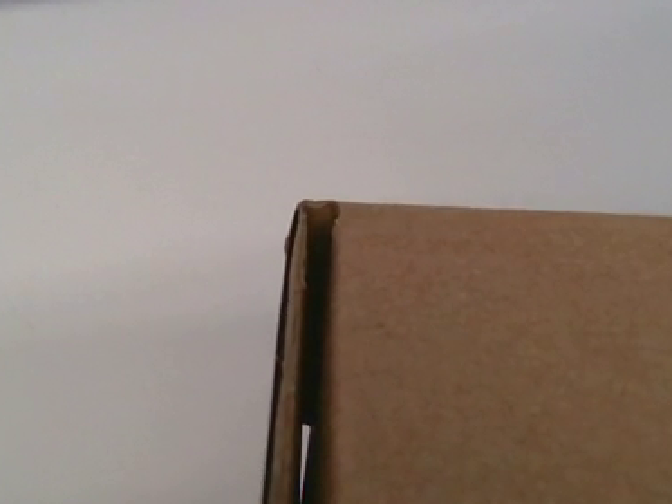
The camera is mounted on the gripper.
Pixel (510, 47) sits 37.3 centimetres from the camera.
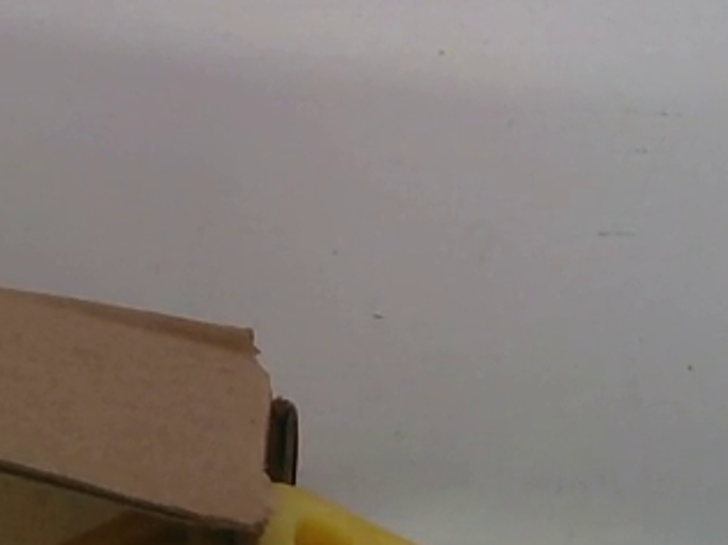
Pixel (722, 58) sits 23.7 centimetres from the camera.
